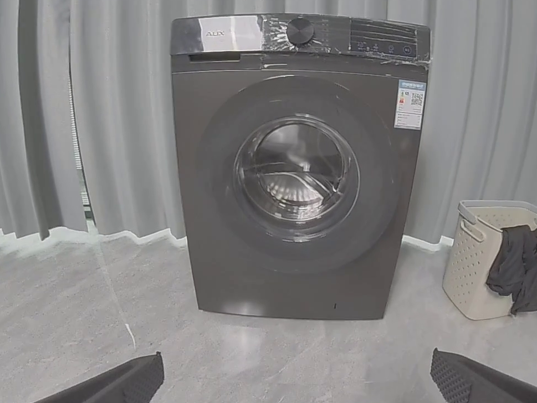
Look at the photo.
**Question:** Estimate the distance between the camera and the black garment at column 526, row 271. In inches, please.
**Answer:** Estimated at 27.2 inches.

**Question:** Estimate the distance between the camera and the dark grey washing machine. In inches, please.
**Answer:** Estimated at 23.8 inches.

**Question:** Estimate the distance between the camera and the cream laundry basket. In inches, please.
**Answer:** Estimated at 35.2 inches.

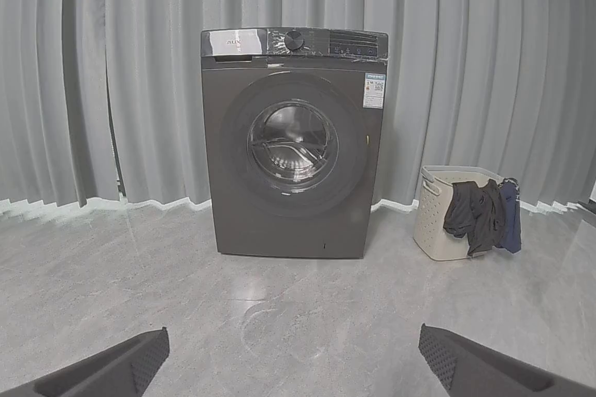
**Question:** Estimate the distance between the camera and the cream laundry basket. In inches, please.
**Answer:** Estimated at 40.5 inches.

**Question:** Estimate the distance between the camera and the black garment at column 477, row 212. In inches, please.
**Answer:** Estimated at 34.4 inches.

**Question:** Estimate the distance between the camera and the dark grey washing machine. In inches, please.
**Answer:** Estimated at 31.9 inches.

